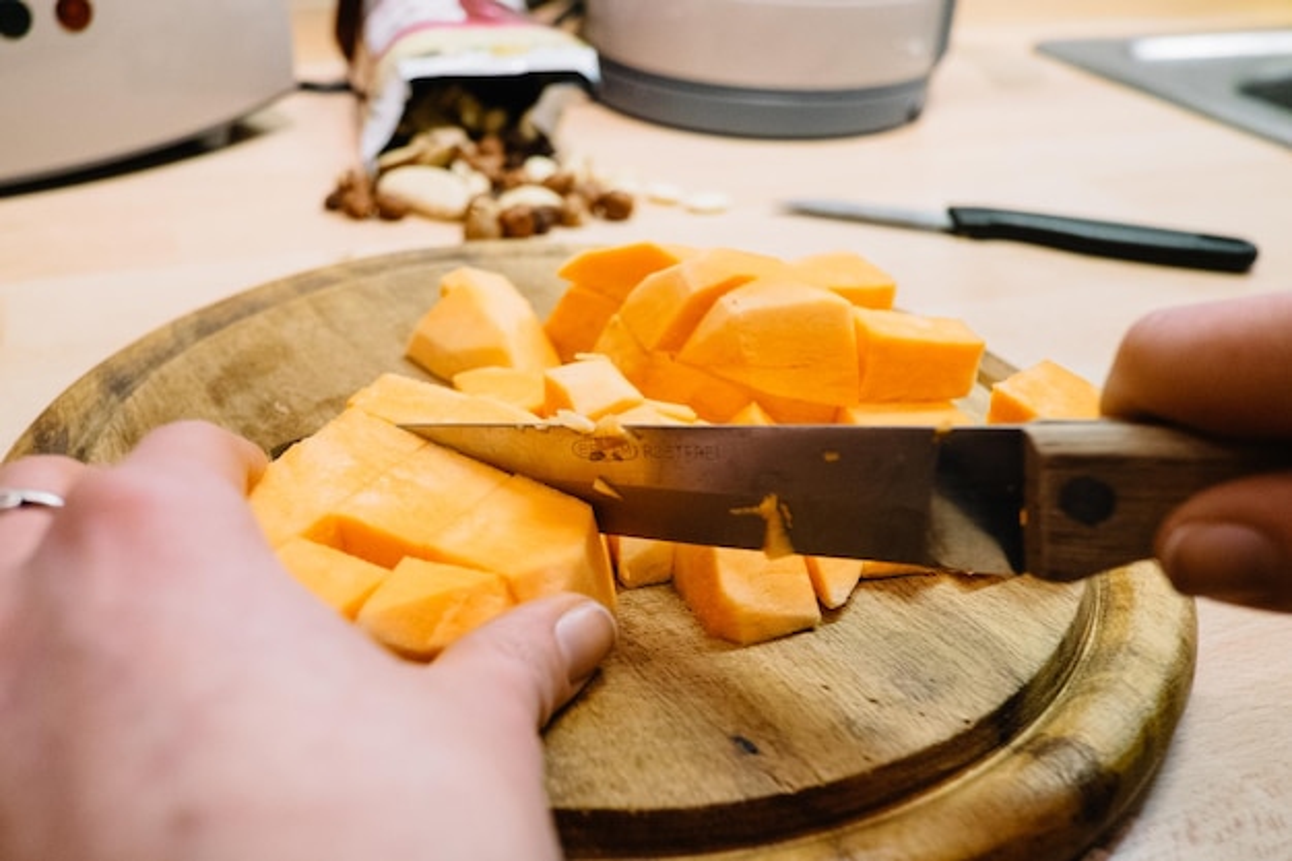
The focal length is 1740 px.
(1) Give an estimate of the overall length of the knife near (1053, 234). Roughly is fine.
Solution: My estimate is 18 cm.
